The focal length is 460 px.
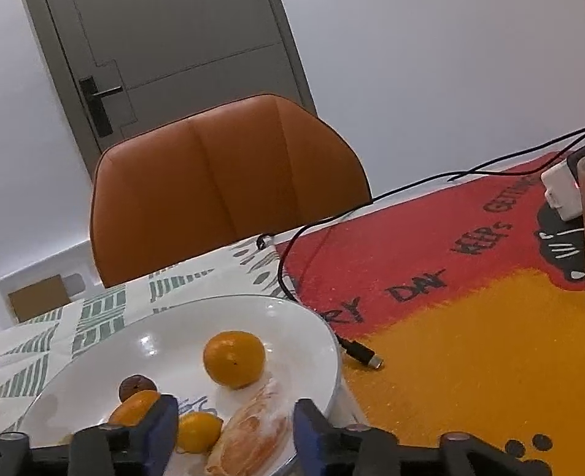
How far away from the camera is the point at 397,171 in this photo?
50.37 inches

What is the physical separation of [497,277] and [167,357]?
0.261 metres

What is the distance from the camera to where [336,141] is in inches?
30.37

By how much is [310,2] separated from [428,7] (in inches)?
24.87

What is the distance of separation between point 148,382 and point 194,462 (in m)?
0.073

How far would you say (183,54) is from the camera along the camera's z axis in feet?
5.076

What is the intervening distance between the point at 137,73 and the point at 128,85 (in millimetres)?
54

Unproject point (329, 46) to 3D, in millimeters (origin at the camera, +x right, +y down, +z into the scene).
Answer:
(130, -615, 1381)

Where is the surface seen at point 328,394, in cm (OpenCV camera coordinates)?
(1.8, 7.2, 20.4)

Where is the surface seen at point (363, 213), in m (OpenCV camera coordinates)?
(0.085, -0.030, 0.543)

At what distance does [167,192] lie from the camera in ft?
2.463

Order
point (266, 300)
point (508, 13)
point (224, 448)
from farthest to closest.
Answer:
point (508, 13)
point (266, 300)
point (224, 448)

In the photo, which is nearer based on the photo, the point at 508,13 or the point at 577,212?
the point at 577,212

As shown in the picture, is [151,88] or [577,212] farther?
[151,88]

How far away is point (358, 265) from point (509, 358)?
0.188 m

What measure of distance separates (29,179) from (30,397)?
143.0cm

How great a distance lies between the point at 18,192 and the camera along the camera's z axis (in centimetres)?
149.1

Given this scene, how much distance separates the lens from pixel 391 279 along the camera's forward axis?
38.1 centimetres

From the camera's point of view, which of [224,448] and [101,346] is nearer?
[224,448]

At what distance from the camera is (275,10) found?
1594 millimetres

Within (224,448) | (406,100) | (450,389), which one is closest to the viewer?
(224,448)

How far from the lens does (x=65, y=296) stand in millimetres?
1591

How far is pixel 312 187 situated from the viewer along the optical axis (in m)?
0.790
